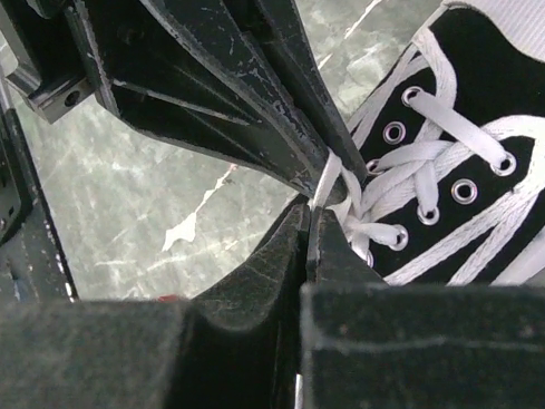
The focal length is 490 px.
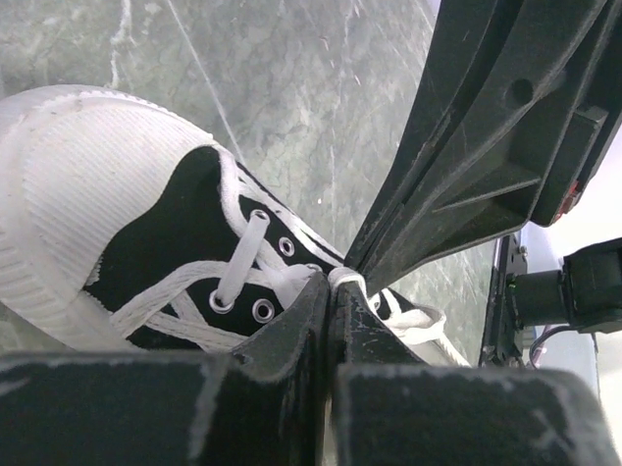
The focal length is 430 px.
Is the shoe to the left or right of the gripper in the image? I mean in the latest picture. Left
